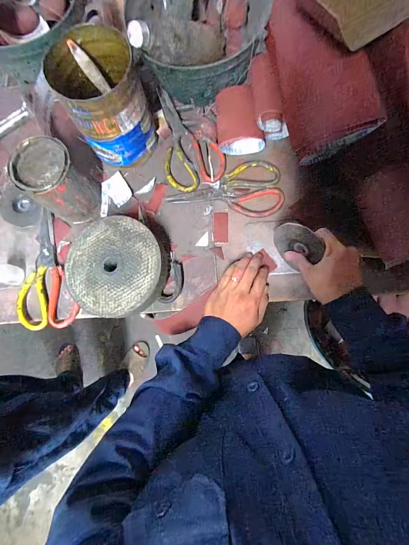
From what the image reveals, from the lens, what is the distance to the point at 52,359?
1.403m

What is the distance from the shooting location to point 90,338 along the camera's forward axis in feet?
4.639

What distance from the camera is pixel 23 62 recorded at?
21.98 inches

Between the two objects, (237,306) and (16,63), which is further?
(16,63)

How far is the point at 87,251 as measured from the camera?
479mm

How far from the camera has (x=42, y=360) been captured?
4.638 ft

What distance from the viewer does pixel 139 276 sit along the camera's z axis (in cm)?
45.5

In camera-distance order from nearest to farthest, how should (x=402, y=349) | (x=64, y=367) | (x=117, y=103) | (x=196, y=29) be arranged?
1. (x=402, y=349)
2. (x=117, y=103)
3. (x=196, y=29)
4. (x=64, y=367)

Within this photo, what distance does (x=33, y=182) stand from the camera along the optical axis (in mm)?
441

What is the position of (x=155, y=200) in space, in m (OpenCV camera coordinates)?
(-0.091, -0.135, 0.534)

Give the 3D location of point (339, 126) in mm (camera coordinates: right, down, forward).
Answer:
(210, -227, 446)

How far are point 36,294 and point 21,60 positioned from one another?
0.457 m

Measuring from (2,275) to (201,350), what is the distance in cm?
35.7

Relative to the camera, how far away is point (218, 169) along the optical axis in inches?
21.22

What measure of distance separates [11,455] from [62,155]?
2.010ft

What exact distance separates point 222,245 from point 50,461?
69.8 cm

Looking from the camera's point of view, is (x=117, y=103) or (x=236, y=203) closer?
(x=117, y=103)

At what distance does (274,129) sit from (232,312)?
0.338 m

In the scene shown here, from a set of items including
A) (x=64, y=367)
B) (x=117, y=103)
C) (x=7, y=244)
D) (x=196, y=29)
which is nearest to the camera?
(x=117, y=103)

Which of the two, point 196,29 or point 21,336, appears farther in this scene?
point 21,336

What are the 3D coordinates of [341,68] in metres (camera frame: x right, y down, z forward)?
(0.195, -0.290, 0.407)

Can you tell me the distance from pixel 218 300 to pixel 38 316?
32.6 centimetres

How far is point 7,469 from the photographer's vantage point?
1.898 feet
